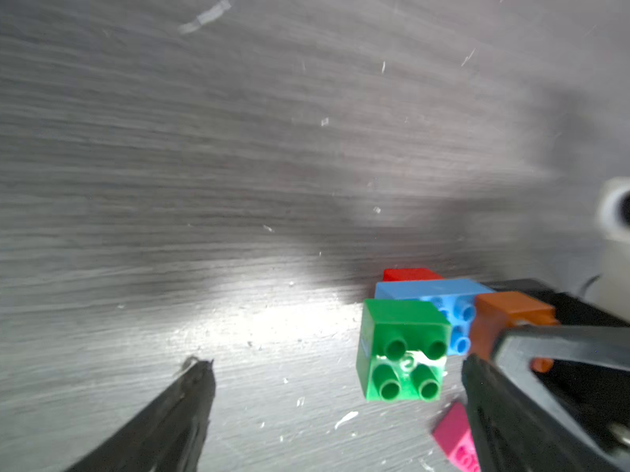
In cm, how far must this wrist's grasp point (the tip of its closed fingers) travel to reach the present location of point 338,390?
7.6

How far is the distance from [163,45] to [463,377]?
0.17 metres

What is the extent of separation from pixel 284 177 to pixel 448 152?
3.87 inches

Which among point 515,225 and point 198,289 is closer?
point 198,289

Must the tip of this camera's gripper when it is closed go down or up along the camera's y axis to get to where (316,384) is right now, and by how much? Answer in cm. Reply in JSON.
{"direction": "down", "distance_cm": 3.3}

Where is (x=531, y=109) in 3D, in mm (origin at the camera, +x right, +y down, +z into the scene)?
(144, -79, 162)

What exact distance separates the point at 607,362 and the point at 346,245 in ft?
0.38

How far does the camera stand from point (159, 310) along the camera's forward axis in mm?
123

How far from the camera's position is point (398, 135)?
13.9 cm

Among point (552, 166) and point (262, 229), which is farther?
point (552, 166)

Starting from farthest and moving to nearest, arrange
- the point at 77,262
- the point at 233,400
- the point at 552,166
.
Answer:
the point at 552,166, the point at 233,400, the point at 77,262

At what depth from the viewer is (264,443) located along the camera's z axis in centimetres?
15.3

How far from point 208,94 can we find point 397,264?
0.12 meters

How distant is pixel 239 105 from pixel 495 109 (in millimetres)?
151

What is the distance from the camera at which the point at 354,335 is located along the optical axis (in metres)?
0.16

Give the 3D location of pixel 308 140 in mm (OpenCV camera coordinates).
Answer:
(-3, -43, 126)

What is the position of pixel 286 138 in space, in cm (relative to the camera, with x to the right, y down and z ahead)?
(-1.3, -4.3, 12.3)

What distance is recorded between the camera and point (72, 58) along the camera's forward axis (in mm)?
98

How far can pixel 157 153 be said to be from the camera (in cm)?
11.1

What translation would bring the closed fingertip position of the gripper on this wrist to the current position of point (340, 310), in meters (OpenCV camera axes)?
(0.007, -0.008, 0.054)

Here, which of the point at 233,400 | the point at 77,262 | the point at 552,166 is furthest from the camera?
the point at 552,166

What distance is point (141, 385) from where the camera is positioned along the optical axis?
12.8cm

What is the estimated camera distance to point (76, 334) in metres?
0.12

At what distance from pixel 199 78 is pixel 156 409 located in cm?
10.9

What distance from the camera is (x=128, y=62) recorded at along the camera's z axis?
0.10 metres

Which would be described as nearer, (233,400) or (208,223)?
(208,223)

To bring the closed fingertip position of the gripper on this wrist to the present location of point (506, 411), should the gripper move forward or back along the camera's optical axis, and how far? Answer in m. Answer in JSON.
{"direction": "back", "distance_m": 0.025}
